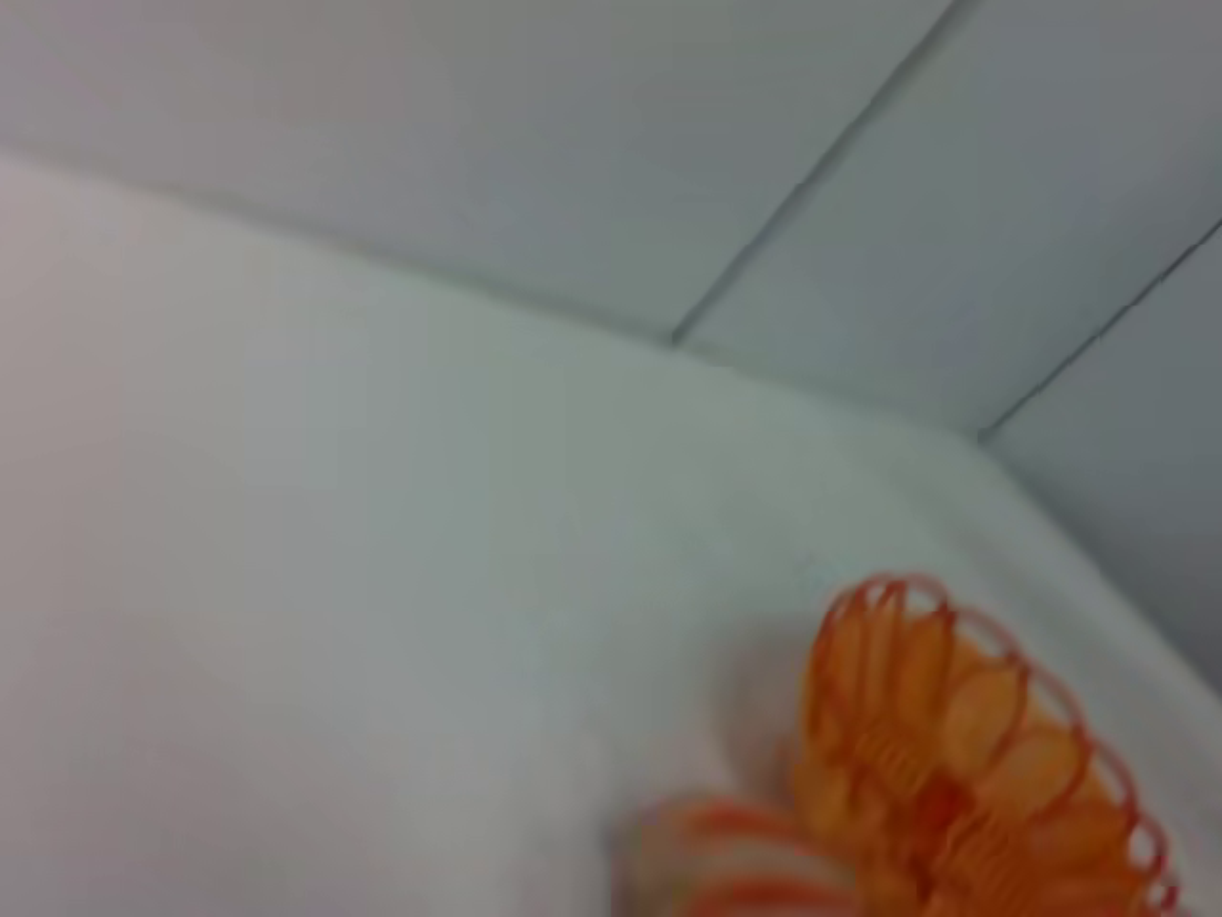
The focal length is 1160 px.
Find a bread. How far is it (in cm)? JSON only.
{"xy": [736, 864], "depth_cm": 25.1}
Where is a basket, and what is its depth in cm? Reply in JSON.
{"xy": [974, 765], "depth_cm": 40.8}
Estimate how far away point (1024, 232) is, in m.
0.683
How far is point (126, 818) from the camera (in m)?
0.202
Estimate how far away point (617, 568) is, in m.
0.388
